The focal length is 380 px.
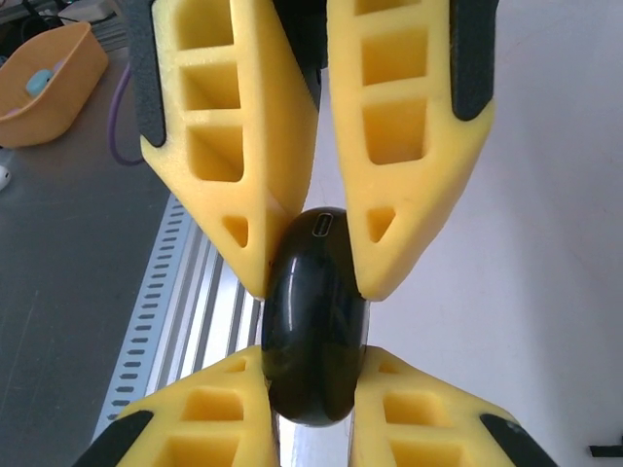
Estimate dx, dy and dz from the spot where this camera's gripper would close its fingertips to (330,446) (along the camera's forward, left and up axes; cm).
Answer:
(16.6, -1.3, -11.2)

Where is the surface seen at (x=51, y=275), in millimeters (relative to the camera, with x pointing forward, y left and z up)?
(435, 297, -49)

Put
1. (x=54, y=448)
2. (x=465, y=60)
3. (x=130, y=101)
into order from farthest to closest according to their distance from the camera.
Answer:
(x=130, y=101), (x=54, y=448), (x=465, y=60)

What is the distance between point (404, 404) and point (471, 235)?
0.269 meters

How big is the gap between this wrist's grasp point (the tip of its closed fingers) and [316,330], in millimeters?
32

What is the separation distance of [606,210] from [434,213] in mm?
309

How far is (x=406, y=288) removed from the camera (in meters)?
0.305

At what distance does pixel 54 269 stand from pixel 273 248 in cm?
46.6

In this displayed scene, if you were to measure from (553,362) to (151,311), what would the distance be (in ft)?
1.093

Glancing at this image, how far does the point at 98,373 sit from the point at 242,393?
1.131ft

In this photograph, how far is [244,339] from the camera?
323 mm

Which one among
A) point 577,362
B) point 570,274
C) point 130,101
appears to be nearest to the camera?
point 577,362

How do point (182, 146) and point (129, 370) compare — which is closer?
point (182, 146)

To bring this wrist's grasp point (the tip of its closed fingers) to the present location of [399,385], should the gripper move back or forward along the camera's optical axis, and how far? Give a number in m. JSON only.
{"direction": "back", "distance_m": 0.022}

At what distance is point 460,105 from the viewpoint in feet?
0.193

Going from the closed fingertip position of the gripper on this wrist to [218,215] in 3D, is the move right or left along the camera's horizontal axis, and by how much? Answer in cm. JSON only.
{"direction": "left", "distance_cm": 1.8}

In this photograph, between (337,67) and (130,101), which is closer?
(337,67)

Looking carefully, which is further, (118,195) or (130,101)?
(130,101)

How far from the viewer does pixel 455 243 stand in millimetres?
313

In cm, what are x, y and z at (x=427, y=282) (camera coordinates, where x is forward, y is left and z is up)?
(30.2, -9.3, -3.9)

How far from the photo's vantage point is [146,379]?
32.8 cm

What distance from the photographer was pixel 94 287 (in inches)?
15.92

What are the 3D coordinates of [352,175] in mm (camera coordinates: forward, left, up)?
(64, -7, 10)

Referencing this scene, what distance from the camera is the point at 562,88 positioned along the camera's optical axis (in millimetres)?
368

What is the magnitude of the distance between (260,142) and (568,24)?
1.630 feet

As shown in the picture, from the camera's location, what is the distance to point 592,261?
27.5cm

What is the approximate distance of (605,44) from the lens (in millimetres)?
382
